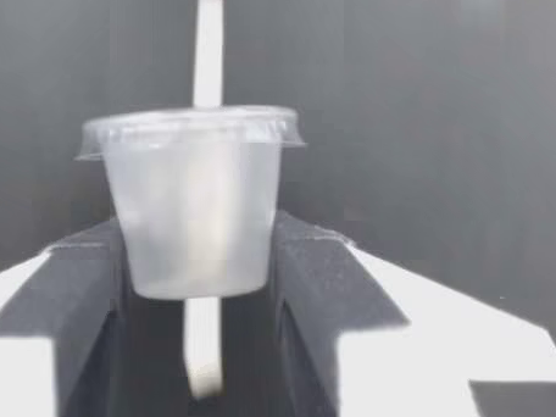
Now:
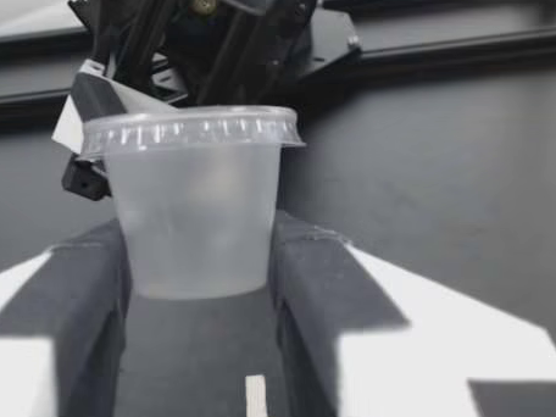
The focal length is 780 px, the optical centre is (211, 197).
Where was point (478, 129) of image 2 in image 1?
out of view
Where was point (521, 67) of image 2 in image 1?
out of view
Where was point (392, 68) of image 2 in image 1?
out of view
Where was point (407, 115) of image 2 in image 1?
out of view
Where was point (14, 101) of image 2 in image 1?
out of view
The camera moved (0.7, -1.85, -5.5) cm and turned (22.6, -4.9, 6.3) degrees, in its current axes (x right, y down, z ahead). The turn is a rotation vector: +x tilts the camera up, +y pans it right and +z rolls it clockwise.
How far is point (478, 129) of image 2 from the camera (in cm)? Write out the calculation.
Match in image 1: out of view, so can't triangulate
Estimated depth ≈ 52.1 cm
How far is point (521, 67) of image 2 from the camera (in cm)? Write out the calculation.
Match in image 1: out of view, so can't triangulate
Estimated depth ≈ 59.5 cm
